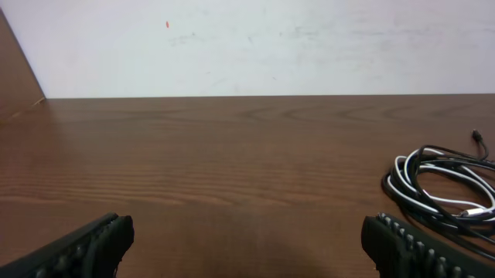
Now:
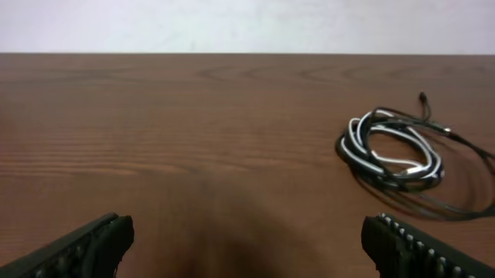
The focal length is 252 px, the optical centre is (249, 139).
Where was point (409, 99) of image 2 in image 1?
[461, 138]
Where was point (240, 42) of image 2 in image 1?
[281, 86]
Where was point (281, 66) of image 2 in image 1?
[320, 107]
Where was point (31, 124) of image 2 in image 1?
[97, 156]
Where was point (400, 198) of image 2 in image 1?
[462, 242]
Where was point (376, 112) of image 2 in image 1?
[424, 150]
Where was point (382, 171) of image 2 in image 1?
[437, 211]
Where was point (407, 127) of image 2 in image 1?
[462, 166]
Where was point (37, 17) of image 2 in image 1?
[111, 70]
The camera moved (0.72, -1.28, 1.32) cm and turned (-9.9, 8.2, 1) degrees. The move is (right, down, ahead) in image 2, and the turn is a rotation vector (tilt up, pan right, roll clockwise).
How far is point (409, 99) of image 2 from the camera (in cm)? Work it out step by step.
Same point in image 1: (461, 138)
Lens distortion: small
Corrected for the turn = (461, 138) rotated by (9.9, -8.2, -1) degrees = (408, 93)
Disparity in y = 93 - 99 = -6 px, too small to triangulate
Depth by eye ≈ 45.9 cm
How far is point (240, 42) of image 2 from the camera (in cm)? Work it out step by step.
Same point in image 1: (281, 86)
Lens distortion: small
Corrected for the turn = (281, 86) rotated by (9.9, -8.2, -1) degrees = (244, 39)
Disparity in x = 244 - 240 = 4 px, too small to triangulate
Depth by eye ≈ 55.6 cm
